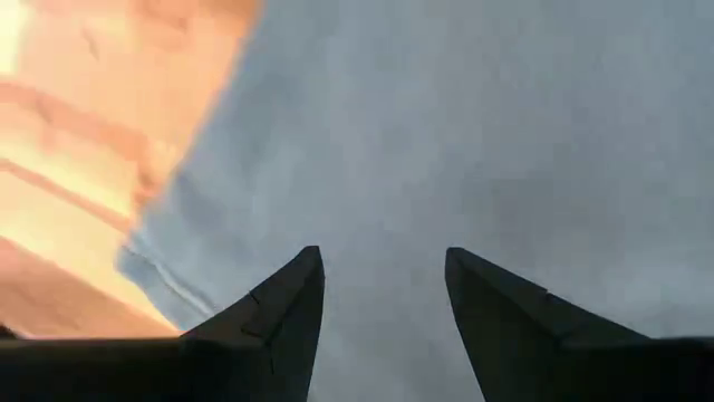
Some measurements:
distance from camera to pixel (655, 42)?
0.113 meters
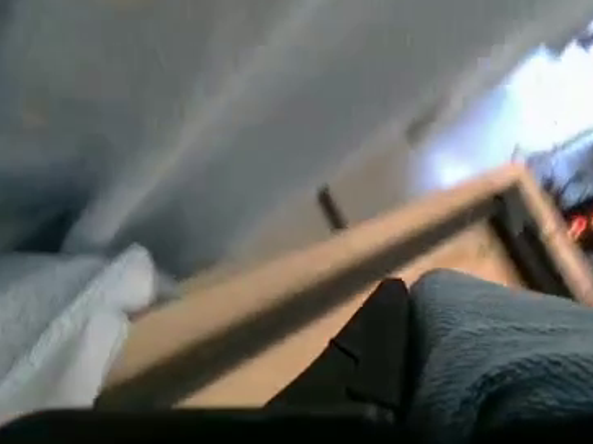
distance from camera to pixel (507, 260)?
0.546 meters
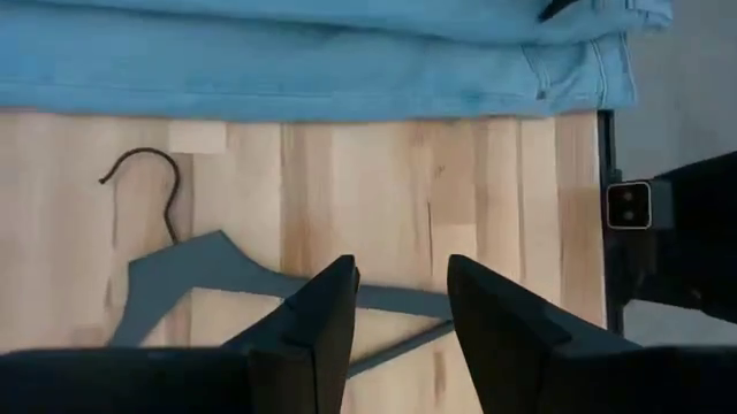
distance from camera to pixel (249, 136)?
0.313 meters
